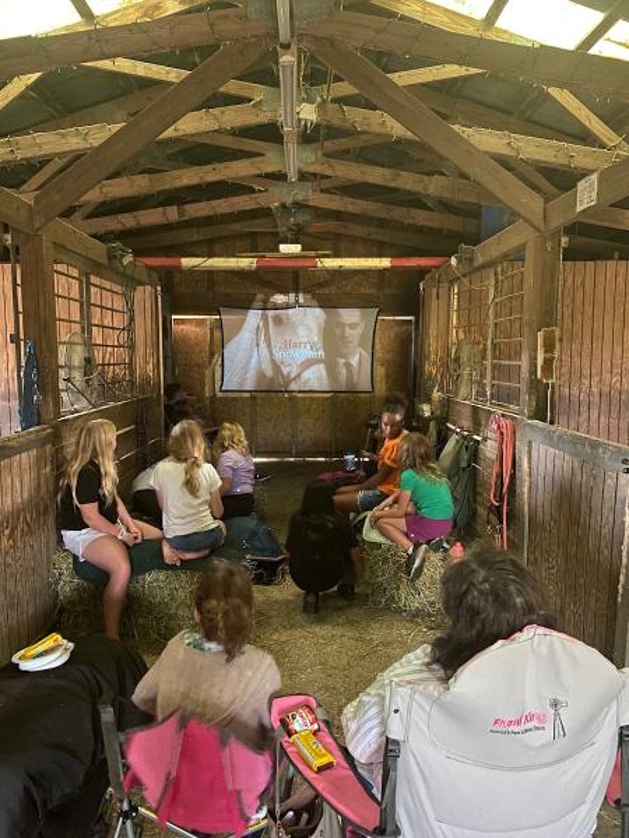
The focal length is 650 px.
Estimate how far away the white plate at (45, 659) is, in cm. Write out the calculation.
Edge pixels: (19, 669), (74, 645)
Real size ≈ 18.0 cm
Size in the image = √((74 - 19)² + (669 - 645)²) = 60 px
Distance from the camera = focal length · real size / size in the image = 650 · 18.0 / 60 = 195.0 cm
